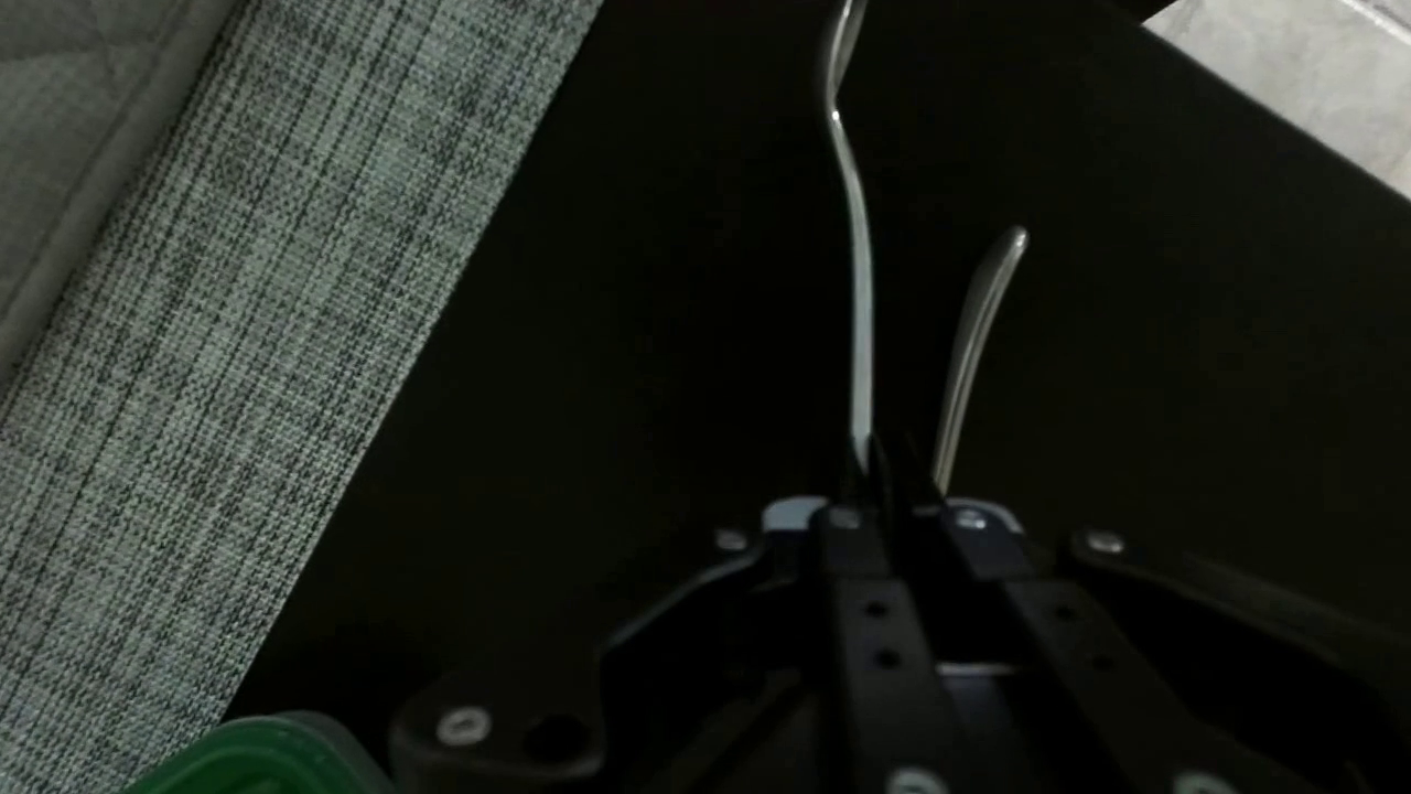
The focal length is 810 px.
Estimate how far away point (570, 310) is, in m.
0.226
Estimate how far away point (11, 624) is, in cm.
23.8
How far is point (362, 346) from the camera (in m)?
0.228
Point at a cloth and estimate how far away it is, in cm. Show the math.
Location: (217, 362)
Edges: (75, 277), (370, 436)
Apparent size = sqrt((370 - 75)**2 + (436 - 277)**2) = 335 px
Physical size ~ 9.1 cm
Depth = focal length * physical size / apparent size = 810 * 9.1 / 335 = 22.0 cm
